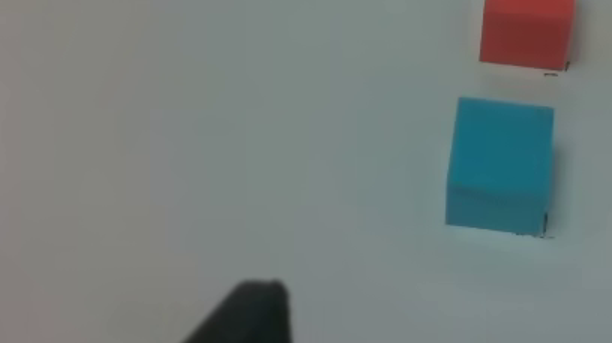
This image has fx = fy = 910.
Which is the shorter reach from the fingertips, the light blue cube near (498, 161) or the red cube near (528, 2)?
the light blue cube
